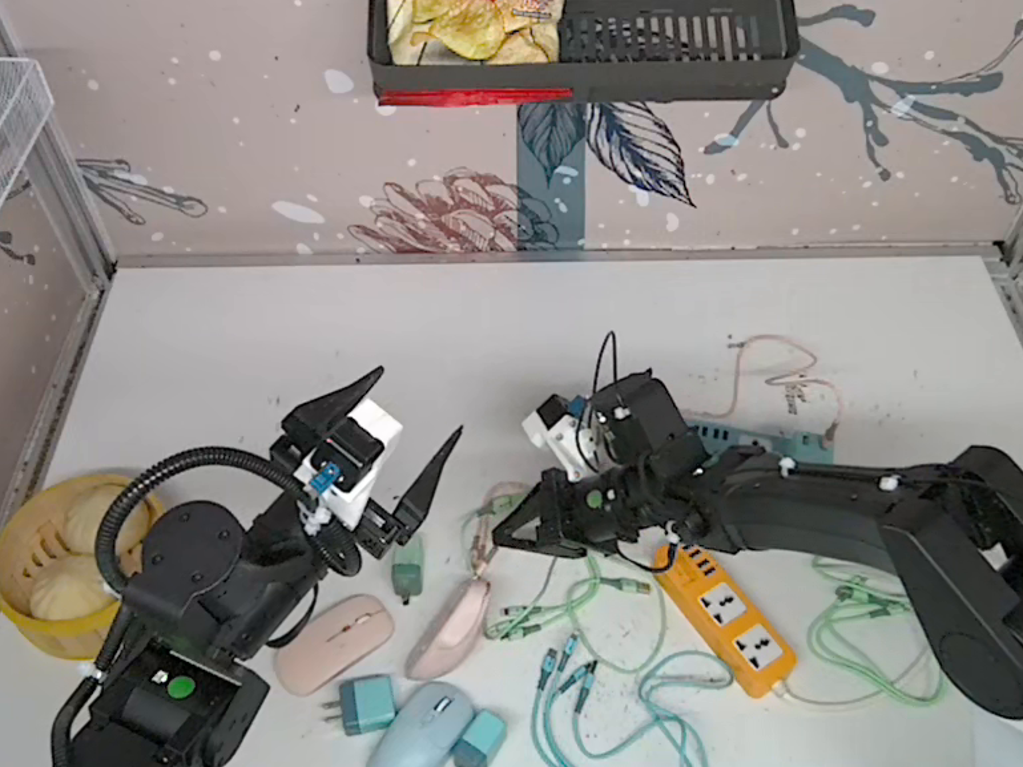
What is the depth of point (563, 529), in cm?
82.4
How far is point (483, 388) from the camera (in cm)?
114.9
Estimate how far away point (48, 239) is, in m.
1.19
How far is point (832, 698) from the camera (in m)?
0.87
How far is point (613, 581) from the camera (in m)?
0.94
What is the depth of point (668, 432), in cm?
78.5
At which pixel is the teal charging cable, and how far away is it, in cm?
(663, 753), 84.9 cm
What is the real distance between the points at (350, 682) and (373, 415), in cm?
38.8
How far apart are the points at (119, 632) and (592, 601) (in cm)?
47.7
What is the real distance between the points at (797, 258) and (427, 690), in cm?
74.0
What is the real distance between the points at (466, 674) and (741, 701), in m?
0.25
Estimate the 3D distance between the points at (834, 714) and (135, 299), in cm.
93.6
